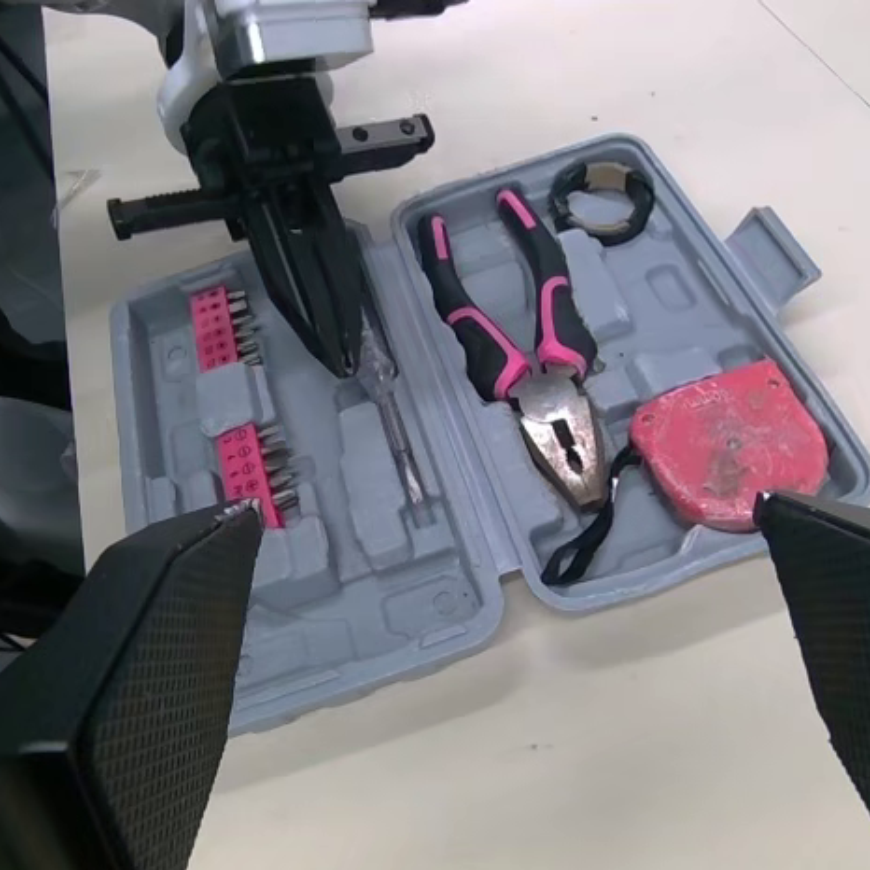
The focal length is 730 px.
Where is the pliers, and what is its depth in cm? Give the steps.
Position in the image: (561, 428)
Edges: (469, 377), (588, 334)
Span in pixels = √((588 − 469)² + (377 − 334)²) = 127 px
Real span ≈ 4.8 cm
Depth = focal length × real span / span in pixels = 730 × 4.8 / 127 = 27.6 cm
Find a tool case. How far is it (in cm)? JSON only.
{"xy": [370, 598], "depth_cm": 24.7}
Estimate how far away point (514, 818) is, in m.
0.215
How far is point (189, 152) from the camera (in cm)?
27.1
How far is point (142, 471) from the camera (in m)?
0.276
